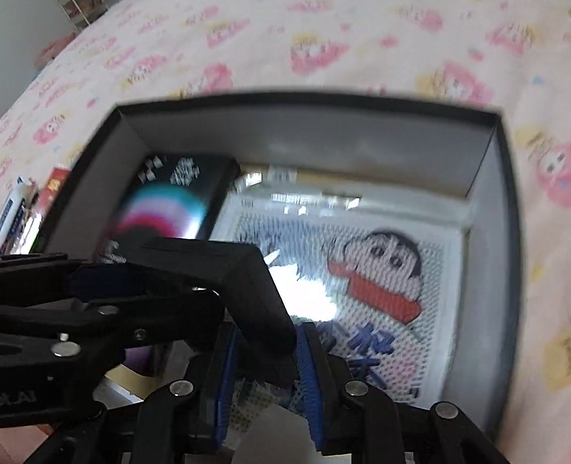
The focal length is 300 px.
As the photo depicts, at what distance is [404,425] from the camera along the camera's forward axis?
0.211 ft

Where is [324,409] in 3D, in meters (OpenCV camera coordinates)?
(0.011, 0.047, 0.070)

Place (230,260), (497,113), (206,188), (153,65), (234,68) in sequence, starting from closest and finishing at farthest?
(230,260) < (497,113) < (206,188) < (234,68) < (153,65)

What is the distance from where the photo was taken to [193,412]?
0.068 metres

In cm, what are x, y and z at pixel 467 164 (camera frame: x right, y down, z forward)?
(12.0, -4.6, 17.2)

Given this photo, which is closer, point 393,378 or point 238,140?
point 393,378

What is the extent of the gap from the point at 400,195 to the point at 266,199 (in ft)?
0.315

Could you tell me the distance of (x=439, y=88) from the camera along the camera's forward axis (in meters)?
0.276

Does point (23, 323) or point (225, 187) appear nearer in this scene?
point (23, 323)

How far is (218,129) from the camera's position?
0.219 metres

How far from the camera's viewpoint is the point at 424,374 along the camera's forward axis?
0.143m

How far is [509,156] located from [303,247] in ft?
0.443

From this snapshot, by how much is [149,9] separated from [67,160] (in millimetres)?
617

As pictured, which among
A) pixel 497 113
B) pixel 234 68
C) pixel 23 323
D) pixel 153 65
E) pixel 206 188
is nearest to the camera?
pixel 23 323

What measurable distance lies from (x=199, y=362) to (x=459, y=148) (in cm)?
18.2

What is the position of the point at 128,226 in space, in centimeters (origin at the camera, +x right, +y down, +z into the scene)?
(-13.3, -0.7, 23.6)

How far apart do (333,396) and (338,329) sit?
9.3 cm

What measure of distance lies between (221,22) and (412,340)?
57.8cm

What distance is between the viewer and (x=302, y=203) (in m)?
0.211

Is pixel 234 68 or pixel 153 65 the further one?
pixel 153 65

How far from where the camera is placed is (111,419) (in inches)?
2.41

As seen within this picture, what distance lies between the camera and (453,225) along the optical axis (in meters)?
0.181

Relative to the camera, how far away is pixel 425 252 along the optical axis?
172mm
